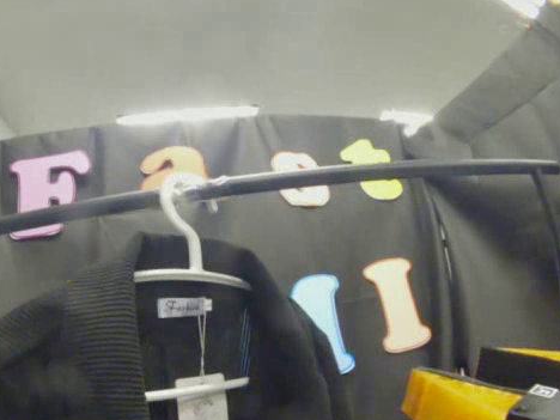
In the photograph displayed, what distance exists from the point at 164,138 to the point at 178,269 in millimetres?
1143

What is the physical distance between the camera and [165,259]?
293mm

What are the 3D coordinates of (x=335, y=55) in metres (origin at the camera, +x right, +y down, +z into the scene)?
(0.531, -1.272, 2.667)

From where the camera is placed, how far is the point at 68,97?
2496mm

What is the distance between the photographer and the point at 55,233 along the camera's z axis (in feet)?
3.239

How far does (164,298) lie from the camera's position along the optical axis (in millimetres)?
281

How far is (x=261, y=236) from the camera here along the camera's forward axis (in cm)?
118.2

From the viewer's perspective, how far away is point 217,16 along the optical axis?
7.255 feet

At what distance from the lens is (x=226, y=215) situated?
1.190m

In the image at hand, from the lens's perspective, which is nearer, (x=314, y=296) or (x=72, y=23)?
(x=314, y=296)

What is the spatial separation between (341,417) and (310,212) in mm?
940

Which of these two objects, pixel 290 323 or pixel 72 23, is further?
pixel 72 23

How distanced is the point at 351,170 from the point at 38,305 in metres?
0.311

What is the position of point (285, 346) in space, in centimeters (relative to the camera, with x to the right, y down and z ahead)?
(1.1, 13.3, 32.3)

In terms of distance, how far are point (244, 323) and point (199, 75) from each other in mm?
2714

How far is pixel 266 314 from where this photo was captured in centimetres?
33.1

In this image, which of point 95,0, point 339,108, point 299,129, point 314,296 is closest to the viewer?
point 314,296

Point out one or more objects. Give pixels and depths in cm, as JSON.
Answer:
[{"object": "black rail", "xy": [204, 190], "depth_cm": 34.4}]
